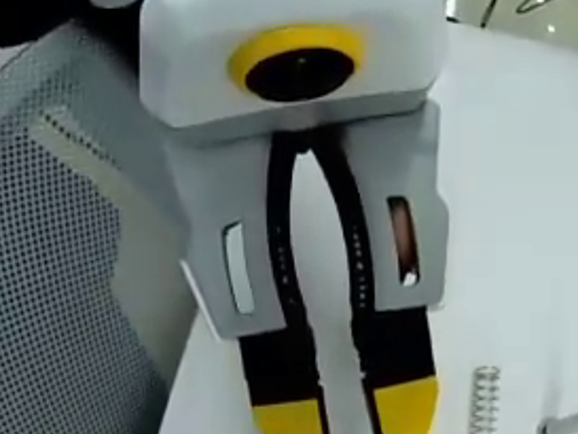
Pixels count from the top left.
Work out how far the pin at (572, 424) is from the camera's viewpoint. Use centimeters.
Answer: 17 centimeters.
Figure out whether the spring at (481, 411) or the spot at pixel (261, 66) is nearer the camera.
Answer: The spot at pixel (261, 66) is nearer the lens.
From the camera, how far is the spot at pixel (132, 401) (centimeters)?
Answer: It's roughly 26 centimeters from the lens.
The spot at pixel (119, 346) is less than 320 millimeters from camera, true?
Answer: Yes
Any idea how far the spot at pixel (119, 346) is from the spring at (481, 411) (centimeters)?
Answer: About 22 centimeters apart.
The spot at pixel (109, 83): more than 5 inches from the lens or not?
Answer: Yes
